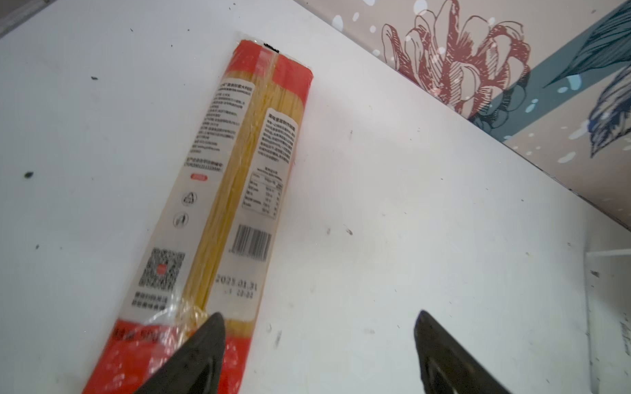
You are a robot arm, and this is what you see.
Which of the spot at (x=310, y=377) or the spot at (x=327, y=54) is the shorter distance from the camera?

The spot at (x=310, y=377)

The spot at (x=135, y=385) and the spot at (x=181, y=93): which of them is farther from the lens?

The spot at (x=181, y=93)

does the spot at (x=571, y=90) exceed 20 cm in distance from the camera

Yes

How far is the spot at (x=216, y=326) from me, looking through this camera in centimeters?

Approx. 8.9 cm

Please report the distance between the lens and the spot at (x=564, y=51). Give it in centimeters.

Approx. 30.5 cm

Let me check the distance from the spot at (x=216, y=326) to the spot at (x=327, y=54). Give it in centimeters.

Approx. 31.9 cm

